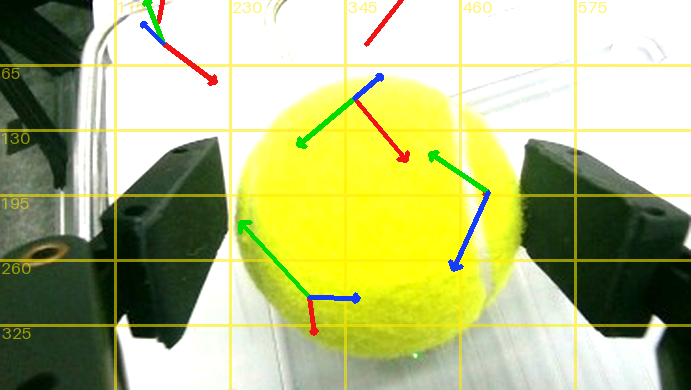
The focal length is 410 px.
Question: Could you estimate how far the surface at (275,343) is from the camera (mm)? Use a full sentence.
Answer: The range from the camera to the surface at (275,343) is 136 millimeters.

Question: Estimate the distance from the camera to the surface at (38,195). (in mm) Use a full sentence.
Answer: The distance from the camera to the surface at (38,195) is 990 millimeters.

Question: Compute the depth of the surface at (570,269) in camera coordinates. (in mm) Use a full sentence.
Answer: From where the picture was taken, the surface at (570,269) is about 85 millimeters away.

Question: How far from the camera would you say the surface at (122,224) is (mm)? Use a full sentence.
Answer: The distance between the lens and the surface at (122,224) is 68 millimeters.

